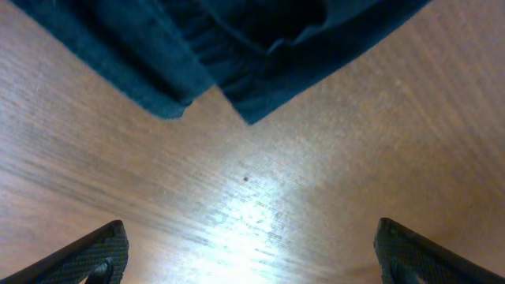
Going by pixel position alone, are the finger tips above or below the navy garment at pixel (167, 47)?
Below.

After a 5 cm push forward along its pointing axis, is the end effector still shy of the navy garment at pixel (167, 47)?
No

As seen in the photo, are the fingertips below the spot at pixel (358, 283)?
No.

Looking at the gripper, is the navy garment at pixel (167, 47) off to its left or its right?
Left.

